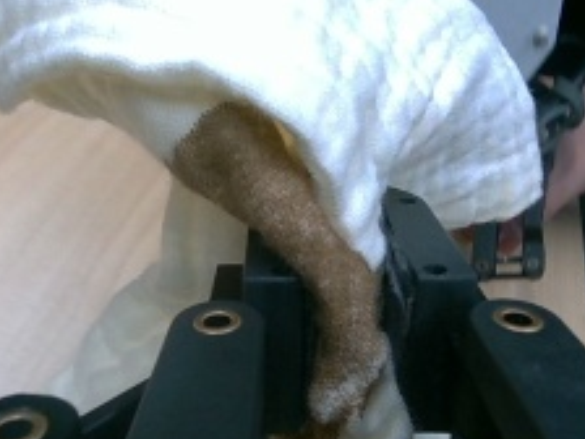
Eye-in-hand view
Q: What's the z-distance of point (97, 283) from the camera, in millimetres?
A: 263 millimetres.
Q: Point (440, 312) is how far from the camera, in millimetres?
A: 82 millimetres.
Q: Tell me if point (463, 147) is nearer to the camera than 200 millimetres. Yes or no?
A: Yes.
